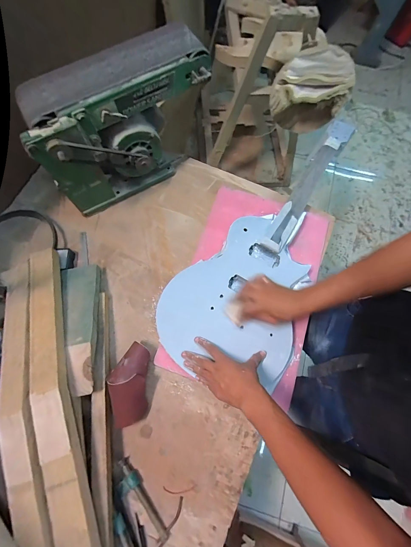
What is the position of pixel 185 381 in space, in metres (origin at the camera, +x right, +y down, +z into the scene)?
(-0.048, 0.260, 0.566)

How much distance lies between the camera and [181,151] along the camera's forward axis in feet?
5.197

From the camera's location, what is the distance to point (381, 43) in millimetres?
1752

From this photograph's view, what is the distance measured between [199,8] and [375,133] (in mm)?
1572

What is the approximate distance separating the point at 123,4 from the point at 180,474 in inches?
75.82

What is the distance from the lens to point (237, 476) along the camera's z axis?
0.510 meters

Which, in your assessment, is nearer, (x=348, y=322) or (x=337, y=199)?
(x=348, y=322)

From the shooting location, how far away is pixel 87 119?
0.489m

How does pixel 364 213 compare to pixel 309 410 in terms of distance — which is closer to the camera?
pixel 309 410

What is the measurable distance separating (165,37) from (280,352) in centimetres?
73.0

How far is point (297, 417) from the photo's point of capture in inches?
25.27

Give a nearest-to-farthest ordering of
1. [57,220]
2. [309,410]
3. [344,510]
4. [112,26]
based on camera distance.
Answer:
[344,510] < [309,410] < [57,220] < [112,26]

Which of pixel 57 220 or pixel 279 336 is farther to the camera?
pixel 57 220

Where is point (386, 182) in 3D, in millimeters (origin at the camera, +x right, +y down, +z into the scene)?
(1213, -610, 1583)

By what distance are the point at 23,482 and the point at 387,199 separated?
2.073 m

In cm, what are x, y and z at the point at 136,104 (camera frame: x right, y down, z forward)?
(-15.0, -37.2, 51.9)

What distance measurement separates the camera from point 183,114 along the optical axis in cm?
151.0

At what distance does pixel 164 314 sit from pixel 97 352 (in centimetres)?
17.5

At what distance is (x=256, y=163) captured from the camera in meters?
1.605

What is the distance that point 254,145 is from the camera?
1652 mm

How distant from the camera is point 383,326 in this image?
0.393 metres

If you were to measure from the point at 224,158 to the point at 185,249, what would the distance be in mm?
1200

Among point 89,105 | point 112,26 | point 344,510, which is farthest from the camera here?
point 112,26
